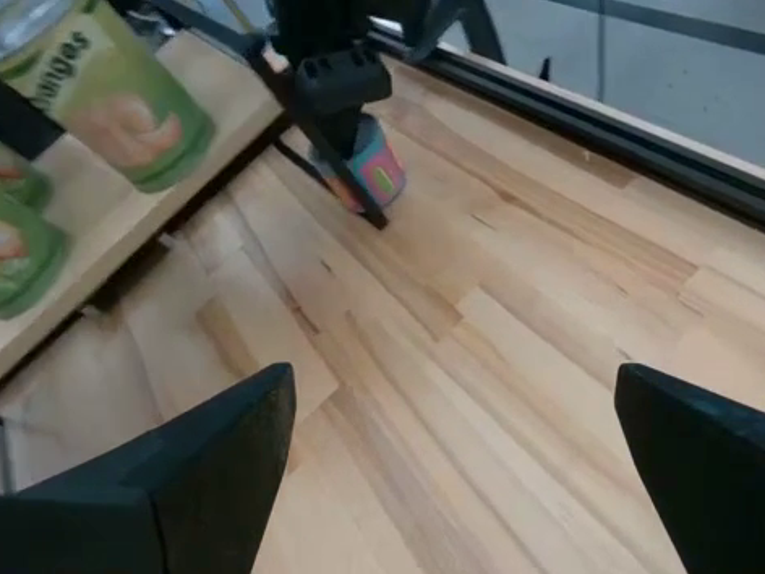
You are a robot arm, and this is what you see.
Input: Along the approach axis only, how far from the fingertips to the can at (67,54)? Use a full sentence.
Output: The approach-axis offset between the TCP and the can at (67,54) is 18.3 centimeters.
Input: Looking through the wrist camera, do I go up or down to face the can at (67,54) head-on? Use a full sentence.
Output: The gripper, to aim squarely at the can at (67,54), must move in the image up.
Input: Measure the sideways offset of the can at (67,54) from the jaws. Use a full sentence.
Output: The left-right offset of the can at (67,54) with respect to the end effector is 18.0 centimeters to the left.
